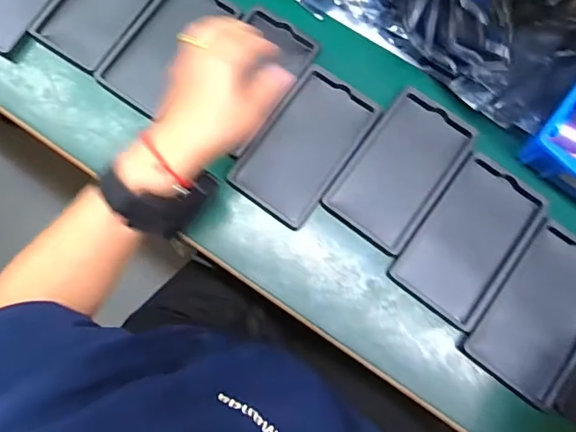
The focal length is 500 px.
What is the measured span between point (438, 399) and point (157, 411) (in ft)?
1.058

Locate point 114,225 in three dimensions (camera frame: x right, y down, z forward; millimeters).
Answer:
(-142, 7, 399)

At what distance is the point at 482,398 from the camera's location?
1.628ft

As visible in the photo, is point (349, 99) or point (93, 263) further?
point (349, 99)

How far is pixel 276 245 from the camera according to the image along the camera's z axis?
0.521m

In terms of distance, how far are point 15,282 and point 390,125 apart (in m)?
0.384

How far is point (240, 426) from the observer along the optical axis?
0.948 ft

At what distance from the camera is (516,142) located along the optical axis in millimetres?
532

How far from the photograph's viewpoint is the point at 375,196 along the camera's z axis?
1.709 ft

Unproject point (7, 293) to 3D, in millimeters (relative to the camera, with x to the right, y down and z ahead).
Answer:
(-221, 60, 387)

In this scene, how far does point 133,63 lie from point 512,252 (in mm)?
450

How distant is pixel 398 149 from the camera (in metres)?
0.524

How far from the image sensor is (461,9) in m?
0.471

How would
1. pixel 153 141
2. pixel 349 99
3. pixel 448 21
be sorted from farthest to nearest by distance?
pixel 349 99, pixel 448 21, pixel 153 141

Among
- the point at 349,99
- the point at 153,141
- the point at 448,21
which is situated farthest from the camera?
the point at 349,99

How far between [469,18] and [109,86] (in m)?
0.380

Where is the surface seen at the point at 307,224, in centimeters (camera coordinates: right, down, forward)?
(1.9, 0.7, 51.6)

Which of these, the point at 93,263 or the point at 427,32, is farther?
the point at 427,32

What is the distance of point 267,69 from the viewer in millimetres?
422

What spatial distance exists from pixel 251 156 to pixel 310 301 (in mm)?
160

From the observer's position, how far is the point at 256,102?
16.15 inches

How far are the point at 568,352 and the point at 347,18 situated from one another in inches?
16.12

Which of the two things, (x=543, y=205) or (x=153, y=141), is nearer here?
(x=153, y=141)
